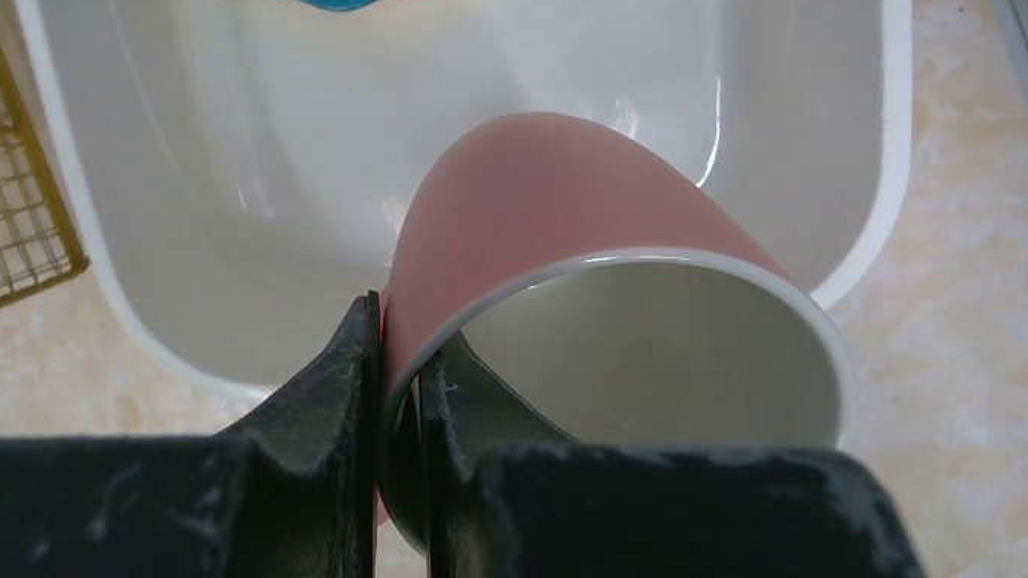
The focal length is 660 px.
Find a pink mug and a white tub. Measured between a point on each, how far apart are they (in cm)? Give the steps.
Pink mug: pixel (616, 297), depth ≈ 16.3 cm
White tub: pixel (683, 11), depth ≈ 27.0 cm
Gap in the image plane ≈ 12.0 cm
Depth gap = 27.0 − 16.3 = 10.7 cm
Straight-line distance = √(gap in the image plane² + depth gap²) = √(12.0² + 10.7²) = 16.1 cm
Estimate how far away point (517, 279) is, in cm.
9.5
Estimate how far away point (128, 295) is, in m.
0.24
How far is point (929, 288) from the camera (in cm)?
27.6
